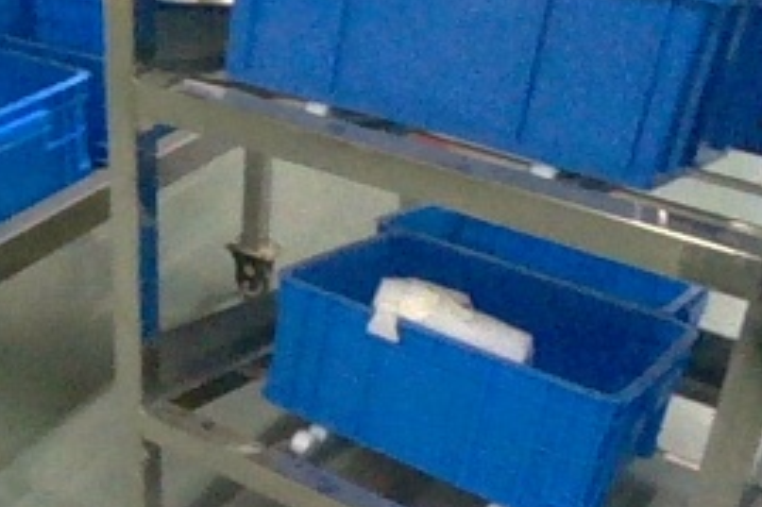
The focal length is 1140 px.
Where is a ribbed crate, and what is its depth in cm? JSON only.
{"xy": [539, 434], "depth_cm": 119.1}
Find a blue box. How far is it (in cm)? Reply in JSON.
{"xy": [590, 75], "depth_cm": 95.5}
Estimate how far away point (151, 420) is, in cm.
136.5
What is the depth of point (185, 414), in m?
1.365
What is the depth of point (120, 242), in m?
1.261
